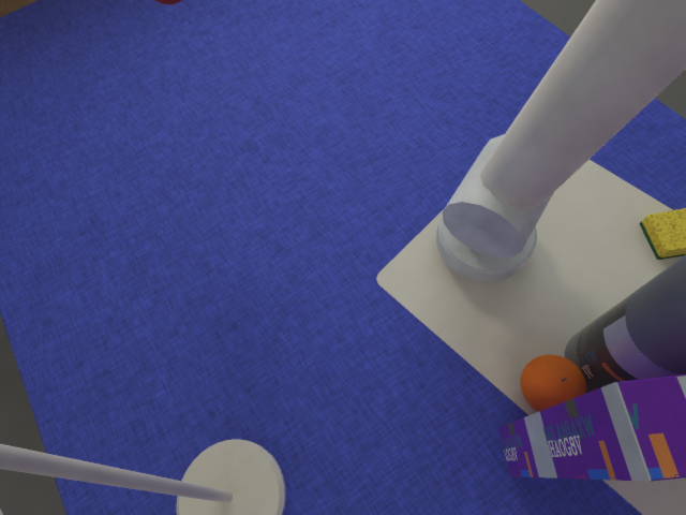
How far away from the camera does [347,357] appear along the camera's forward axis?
0.574 metres

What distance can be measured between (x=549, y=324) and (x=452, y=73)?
44.4 cm

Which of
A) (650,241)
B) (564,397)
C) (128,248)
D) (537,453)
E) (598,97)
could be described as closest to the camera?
(598,97)

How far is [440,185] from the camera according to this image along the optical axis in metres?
0.672

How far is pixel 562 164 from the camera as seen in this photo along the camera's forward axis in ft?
1.284

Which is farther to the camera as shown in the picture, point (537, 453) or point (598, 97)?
point (537, 453)

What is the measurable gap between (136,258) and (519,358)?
54.1 cm

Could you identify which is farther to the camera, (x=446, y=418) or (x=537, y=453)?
(x=446, y=418)

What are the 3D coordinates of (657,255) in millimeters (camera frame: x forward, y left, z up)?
(592, -410, 2)

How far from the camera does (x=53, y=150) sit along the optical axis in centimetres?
76.2

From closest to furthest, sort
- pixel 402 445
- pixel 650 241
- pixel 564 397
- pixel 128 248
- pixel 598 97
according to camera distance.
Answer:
pixel 598 97 → pixel 564 397 → pixel 402 445 → pixel 650 241 → pixel 128 248

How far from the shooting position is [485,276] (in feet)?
1.903

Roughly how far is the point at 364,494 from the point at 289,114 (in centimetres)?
57.0

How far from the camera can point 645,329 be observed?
1.256ft

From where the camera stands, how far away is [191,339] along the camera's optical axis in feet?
1.972

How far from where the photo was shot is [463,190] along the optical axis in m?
0.500

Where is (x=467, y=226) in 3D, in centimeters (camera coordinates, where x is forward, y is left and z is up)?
(51.9, -14.3, 3.5)

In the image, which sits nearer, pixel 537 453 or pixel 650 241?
pixel 537 453

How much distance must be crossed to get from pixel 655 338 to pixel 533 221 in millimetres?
164

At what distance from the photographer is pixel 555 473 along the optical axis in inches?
14.49

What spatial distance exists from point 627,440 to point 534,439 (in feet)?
0.544

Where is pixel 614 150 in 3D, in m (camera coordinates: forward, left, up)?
(0.673, -0.403, 0.158)

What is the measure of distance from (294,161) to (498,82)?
362 millimetres
